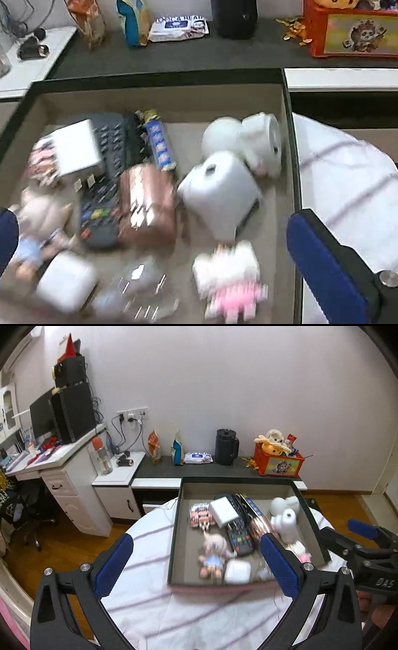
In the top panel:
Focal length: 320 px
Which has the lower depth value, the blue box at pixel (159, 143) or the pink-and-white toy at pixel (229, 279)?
pink-and-white toy

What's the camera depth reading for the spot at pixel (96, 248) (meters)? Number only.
0.253

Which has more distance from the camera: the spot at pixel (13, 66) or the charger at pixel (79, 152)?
spot at pixel (13, 66)

